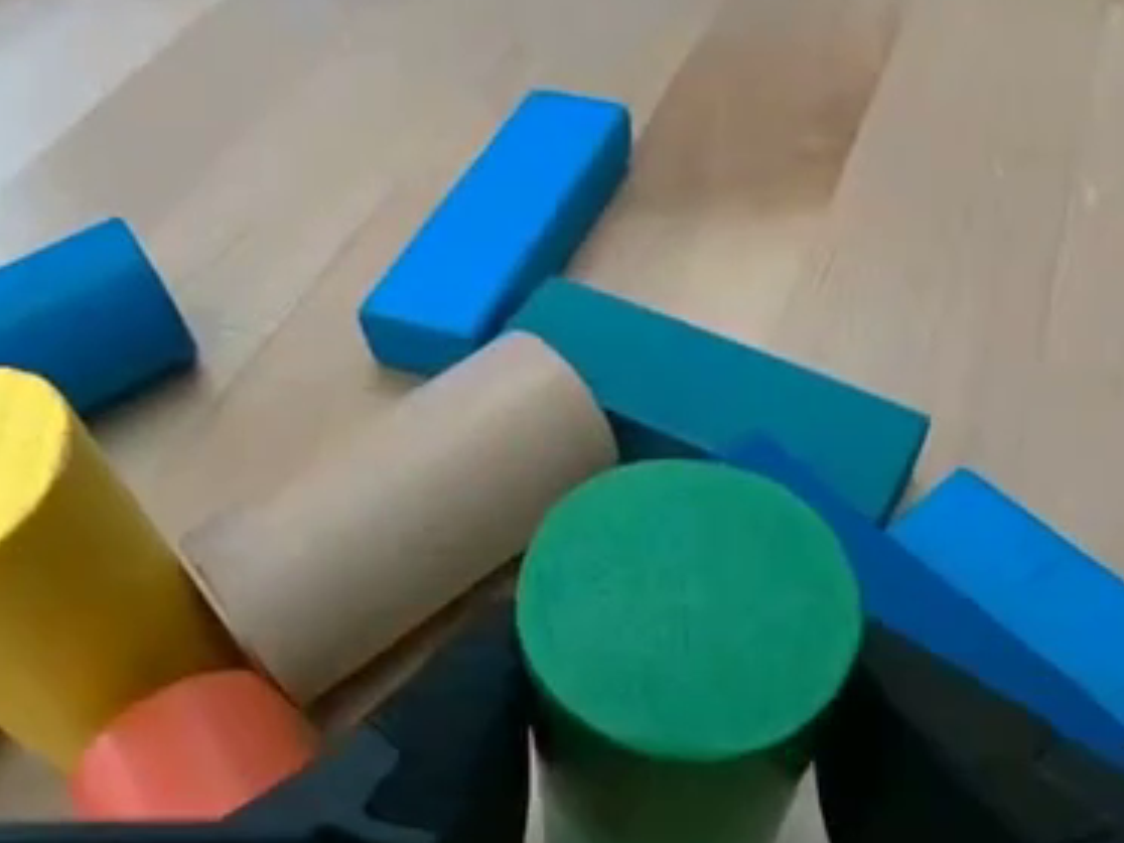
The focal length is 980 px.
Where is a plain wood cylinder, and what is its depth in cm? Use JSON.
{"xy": [412, 512], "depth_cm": 13.5}
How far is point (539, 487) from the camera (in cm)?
14.5
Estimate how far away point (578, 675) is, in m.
0.081
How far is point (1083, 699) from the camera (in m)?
0.116
